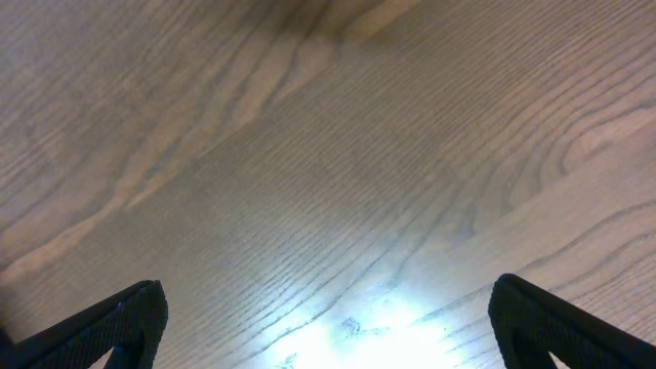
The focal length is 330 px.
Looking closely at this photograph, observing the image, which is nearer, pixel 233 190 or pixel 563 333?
pixel 563 333

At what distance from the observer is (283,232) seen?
27.5 cm

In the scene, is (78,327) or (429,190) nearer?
(78,327)

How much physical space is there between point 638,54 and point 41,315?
535 millimetres

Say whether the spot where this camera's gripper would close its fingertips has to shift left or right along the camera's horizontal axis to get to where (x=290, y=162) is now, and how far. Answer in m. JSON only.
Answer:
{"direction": "left", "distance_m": 0.028}

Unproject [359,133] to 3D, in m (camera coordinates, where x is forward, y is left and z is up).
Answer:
(0.266, -0.027, 0.039)

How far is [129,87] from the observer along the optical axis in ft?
0.885

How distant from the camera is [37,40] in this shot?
269mm

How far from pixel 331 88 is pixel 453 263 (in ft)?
0.569

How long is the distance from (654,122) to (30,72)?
1.649ft

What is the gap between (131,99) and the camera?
27.1 centimetres

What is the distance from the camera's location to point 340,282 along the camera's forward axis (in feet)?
0.907

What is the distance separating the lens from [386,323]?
27.8 centimetres

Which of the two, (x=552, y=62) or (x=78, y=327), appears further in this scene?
(x=552, y=62)

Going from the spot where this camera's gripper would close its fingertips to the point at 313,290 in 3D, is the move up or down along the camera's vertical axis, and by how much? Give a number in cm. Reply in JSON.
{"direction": "down", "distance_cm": 5.5}

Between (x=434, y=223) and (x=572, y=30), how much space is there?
7.24 inches

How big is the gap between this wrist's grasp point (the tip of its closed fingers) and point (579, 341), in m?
0.058

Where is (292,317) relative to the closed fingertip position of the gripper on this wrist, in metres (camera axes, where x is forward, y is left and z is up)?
(0.186, 0.027, -0.078)

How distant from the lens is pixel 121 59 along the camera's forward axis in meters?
0.268

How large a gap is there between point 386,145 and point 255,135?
0.106m

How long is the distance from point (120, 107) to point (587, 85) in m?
0.374

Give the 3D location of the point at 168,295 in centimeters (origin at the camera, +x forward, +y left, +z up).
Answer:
(28.3, 13.4, -9.6)

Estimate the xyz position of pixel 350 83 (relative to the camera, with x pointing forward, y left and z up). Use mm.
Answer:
(264, -20, 79)

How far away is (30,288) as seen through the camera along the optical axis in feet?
0.939

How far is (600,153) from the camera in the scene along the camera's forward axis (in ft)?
0.857
